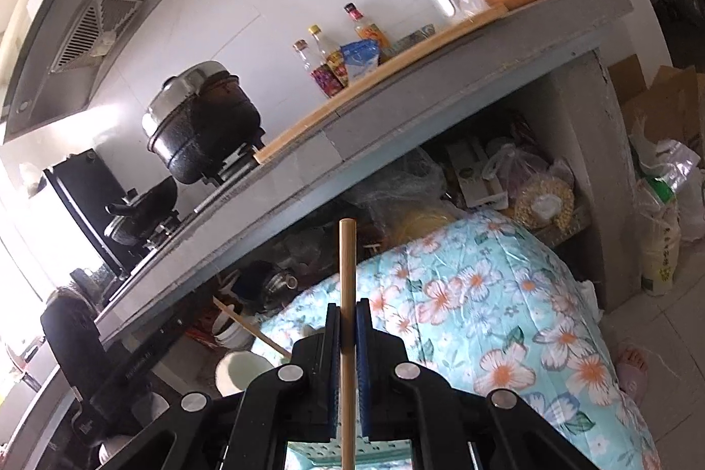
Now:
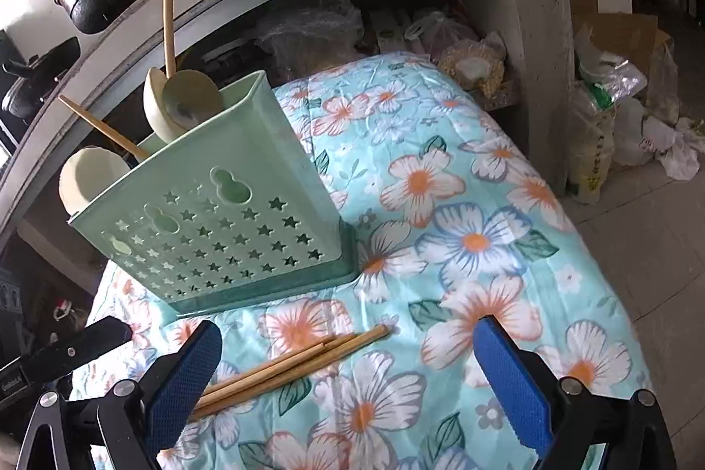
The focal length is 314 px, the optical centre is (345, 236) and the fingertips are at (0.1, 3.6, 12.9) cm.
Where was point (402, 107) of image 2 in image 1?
[489, 293]
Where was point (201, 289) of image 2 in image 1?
[337, 453]
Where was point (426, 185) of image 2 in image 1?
[507, 378]
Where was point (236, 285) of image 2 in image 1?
[367, 453]
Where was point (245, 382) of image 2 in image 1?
out of view
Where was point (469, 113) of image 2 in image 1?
[543, 296]
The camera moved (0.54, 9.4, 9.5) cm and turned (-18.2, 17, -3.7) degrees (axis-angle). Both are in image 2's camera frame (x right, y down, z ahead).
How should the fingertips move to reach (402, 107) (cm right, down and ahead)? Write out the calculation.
Match in image 1: (489, 293)
Lens distortion: too large to triangulate
Estimated depth: about 31.2 cm
Right of the camera: about 6.1 cm
Down from the camera: about -13.8 cm
From the fingertips = (right, down, depth) - fingertips = (6.1, -13.8, 31.2) - (0.1, 3.6, 12.9) = (6.0, -17.4, 18.3) cm
Between the fingers? no
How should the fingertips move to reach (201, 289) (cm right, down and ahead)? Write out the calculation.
Match in image 1: (337, 453)
Lens distortion: too large to triangulate
Estimated depth: about 23.8 cm
Right of the camera: about -11.9 cm
Down from the camera: about 4.5 cm
From the fingertips = (right, down, depth) - fingertips = (-11.9, 4.5, 23.8) - (0.1, 3.6, 12.9) = (-12.0, 0.9, 10.9) cm
Between the fingers? no
